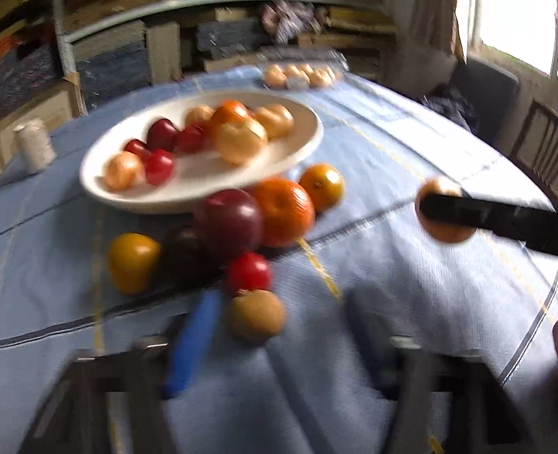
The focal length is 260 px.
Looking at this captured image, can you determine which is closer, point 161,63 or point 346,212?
point 346,212

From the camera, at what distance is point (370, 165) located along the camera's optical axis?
251 mm

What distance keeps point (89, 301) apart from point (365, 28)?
5.481ft

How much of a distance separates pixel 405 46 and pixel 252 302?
5.849 ft

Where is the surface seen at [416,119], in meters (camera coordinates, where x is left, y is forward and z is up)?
(-0.229, 0.356, 0.179)

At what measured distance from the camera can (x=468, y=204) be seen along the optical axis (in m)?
0.10

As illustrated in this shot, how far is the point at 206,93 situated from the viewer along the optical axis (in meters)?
0.33

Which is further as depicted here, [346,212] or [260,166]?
[260,166]

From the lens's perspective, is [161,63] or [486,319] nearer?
[486,319]

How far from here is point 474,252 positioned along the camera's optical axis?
0.17m

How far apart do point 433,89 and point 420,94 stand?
113 millimetres

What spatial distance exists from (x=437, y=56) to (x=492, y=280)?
1.54 metres

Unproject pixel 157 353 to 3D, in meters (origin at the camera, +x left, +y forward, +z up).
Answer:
(0.039, 0.068, -0.041)

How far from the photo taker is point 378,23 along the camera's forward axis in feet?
3.71

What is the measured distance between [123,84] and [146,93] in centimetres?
80.8

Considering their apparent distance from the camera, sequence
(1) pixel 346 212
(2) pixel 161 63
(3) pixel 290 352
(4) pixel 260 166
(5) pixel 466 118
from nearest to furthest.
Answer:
(3) pixel 290 352, (1) pixel 346 212, (4) pixel 260 166, (5) pixel 466 118, (2) pixel 161 63

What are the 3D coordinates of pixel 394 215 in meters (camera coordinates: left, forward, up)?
(-0.097, 0.199, 0.010)

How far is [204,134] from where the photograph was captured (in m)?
0.25

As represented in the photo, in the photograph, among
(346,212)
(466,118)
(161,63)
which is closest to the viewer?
(346,212)

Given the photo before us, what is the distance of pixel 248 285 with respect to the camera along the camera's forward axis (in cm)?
13.6

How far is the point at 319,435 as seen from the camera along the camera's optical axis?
0.09 meters

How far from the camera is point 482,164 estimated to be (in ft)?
0.88

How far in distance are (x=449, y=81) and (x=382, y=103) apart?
3.669ft
